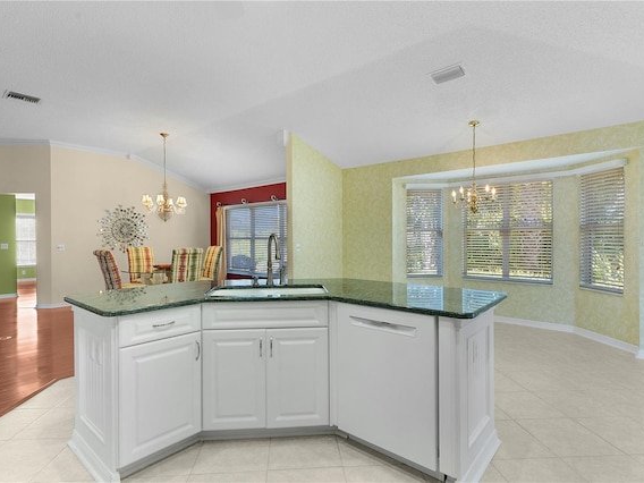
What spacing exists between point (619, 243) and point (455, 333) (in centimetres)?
390

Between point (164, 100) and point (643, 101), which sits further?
point (164, 100)

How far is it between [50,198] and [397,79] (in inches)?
233

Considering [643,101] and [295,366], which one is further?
[643,101]

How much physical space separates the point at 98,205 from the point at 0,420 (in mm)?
4953

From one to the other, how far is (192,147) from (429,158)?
3948mm

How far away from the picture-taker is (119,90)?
414 centimetres

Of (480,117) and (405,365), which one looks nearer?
(405,365)

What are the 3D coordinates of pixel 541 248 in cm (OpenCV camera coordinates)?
(307, 10, 508)

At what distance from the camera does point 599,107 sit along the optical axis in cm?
365

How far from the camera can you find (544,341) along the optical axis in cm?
438

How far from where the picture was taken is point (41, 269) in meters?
5.95

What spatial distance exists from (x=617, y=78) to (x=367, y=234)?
11.3ft

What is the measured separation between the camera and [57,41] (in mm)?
3193

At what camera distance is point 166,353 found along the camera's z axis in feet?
6.17

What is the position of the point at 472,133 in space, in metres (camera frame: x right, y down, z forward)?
(1.85, -1.34, 4.46)

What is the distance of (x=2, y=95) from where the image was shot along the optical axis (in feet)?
14.1

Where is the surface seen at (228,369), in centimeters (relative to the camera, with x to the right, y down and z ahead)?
(-54, 74, 205)

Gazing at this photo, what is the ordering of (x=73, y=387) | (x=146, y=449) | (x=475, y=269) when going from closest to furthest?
(x=146, y=449) < (x=73, y=387) < (x=475, y=269)

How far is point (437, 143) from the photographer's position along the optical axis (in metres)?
4.83

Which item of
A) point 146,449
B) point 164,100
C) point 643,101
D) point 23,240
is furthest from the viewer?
point 23,240

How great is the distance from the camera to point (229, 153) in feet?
20.3

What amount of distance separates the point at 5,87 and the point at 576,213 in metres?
7.25
